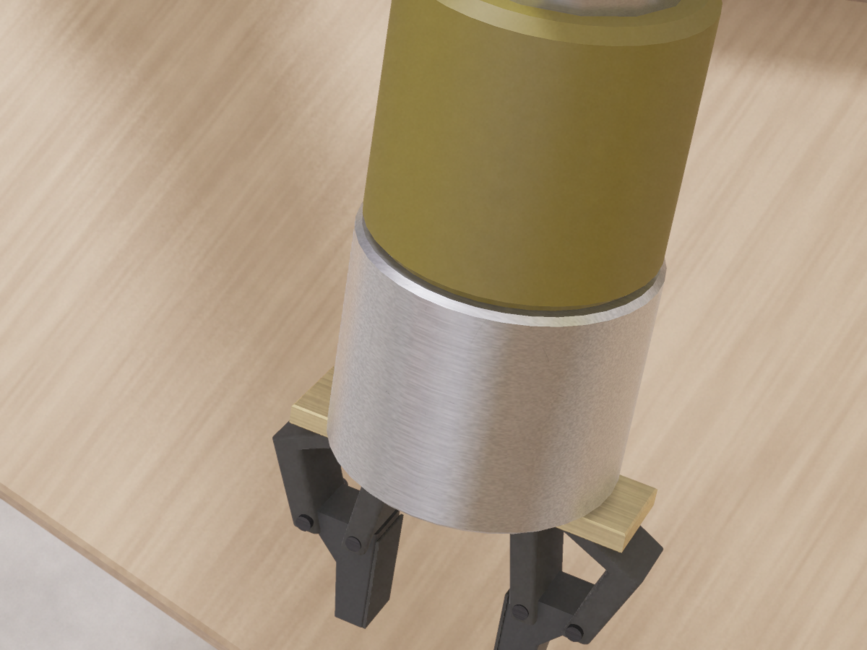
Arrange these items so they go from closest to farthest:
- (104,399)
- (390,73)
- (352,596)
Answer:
(390,73) → (352,596) → (104,399)

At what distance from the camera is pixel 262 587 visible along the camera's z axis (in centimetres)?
69.1

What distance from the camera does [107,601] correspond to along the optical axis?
5.160 feet

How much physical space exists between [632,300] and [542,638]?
10.6 cm

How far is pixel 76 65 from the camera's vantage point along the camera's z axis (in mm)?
754

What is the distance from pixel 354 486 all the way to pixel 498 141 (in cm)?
27.9

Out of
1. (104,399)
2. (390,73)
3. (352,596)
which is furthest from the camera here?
(104,399)

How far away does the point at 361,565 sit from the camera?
0.552 m

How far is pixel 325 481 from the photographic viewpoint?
55.4 cm

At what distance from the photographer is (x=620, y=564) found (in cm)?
51.4

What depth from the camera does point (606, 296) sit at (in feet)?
1.539

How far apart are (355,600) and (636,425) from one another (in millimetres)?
182

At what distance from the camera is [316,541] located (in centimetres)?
69.7

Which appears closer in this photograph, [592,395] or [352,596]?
[592,395]

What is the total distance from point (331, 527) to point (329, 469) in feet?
0.053

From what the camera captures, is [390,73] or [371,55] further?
[371,55]

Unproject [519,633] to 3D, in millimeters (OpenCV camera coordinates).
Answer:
(23, 81, 539)

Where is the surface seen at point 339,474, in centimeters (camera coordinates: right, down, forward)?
(-2.5, 4.1, 56.1)

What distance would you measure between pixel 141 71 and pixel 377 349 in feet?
0.987

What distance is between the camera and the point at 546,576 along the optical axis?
1.751ft

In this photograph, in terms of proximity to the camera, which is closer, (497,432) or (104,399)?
(497,432)

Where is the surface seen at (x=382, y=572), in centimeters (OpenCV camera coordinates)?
(-1.4, 6.7, 55.8)

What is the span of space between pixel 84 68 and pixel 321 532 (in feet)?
0.883
